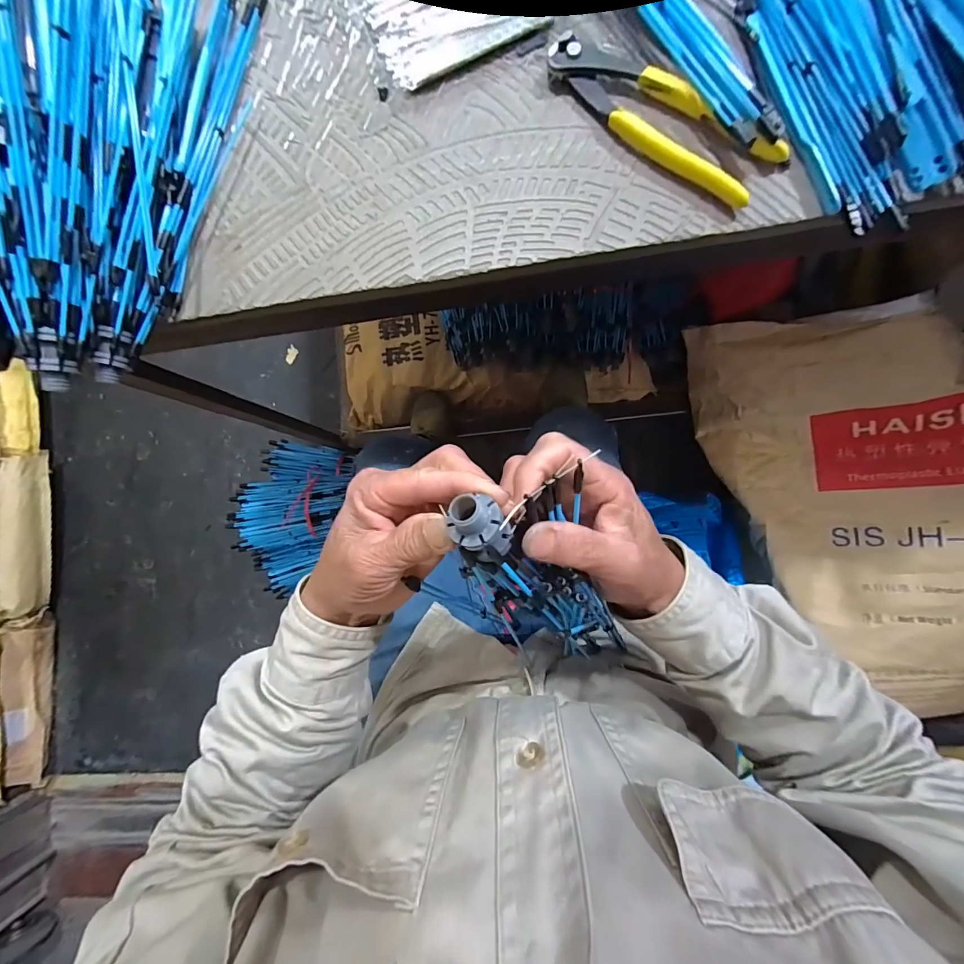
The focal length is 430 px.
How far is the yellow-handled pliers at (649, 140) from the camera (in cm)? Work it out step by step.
Opposite edges: (563, 33), (780, 164)
Real size parallel to the image plane ≈ 16.7 cm
Size in the image = sqrt((780 - 563)^2 + (164 - 33)^2) = 253 px
Distance = focal length * real size / size in the image = 430 * 16.7 / 253 = 28.4 cm
